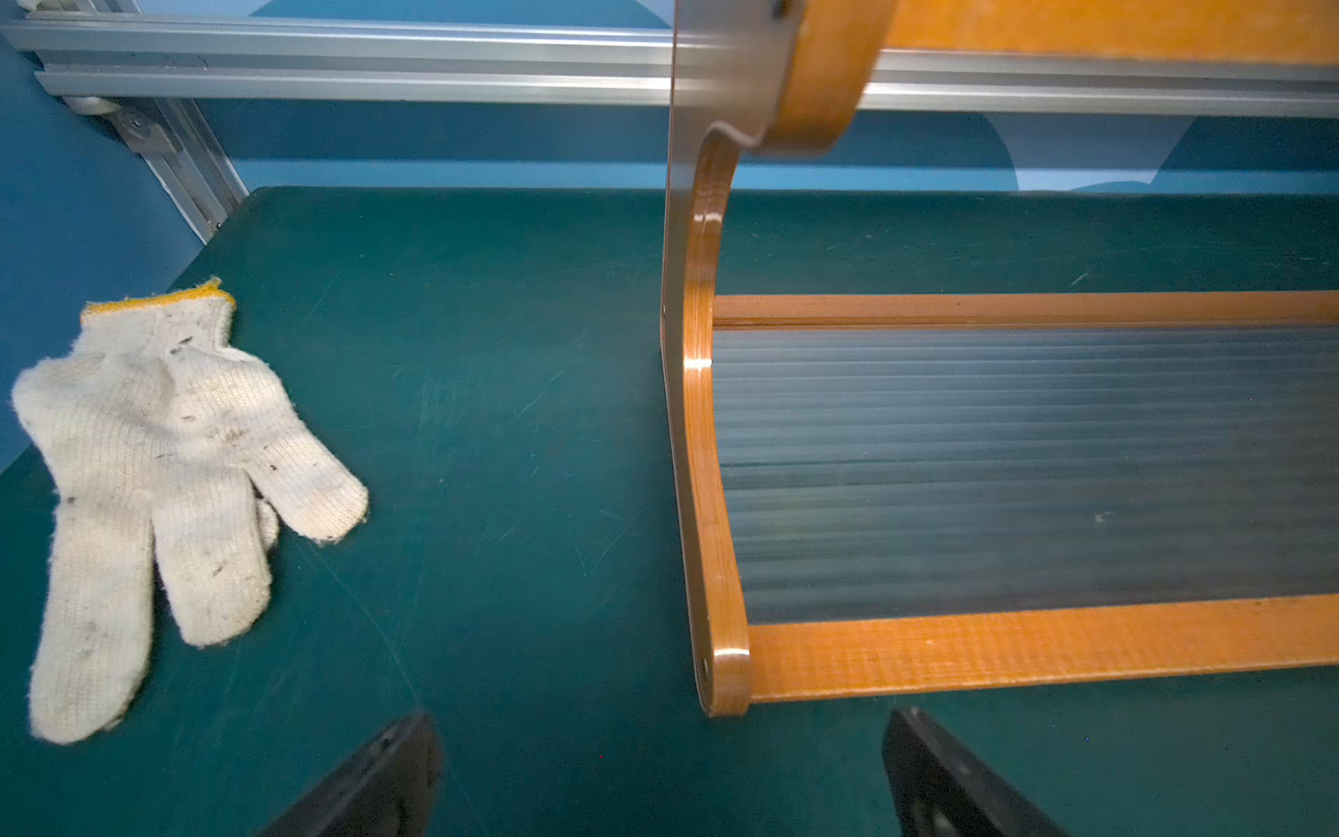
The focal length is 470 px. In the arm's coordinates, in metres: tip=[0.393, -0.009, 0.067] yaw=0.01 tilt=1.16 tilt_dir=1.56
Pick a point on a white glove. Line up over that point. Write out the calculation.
White glove: at (160, 420)
Going straight down, the gripper lands at: (654, 764)
Error right in the image ≈ -0.207 m
Error up in the image ≈ 0.113 m
Image right, in the arm's axes = (cos(yaw), sin(yaw)) = (cos(0.01), sin(0.01)) = (1.000, 0.010)
Image up, in the arm's axes = (-sin(yaw), cos(yaw)) = (-0.010, 1.000)
Move = error right · image right + error up · image up = -0.207 · (1.000, 0.010) + 0.113 · (-0.010, 1.000) = (-0.208, 0.111) m
Goal = tip + move = (0.393, -0.009) + (-0.208, 0.111) = (0.185, 0.102) m
Distance to move = √((-0.208)² + 0.111²) = 0.236 m
Lined up already (within 0.02 m)? 0.236 ≥ 0.02, so no
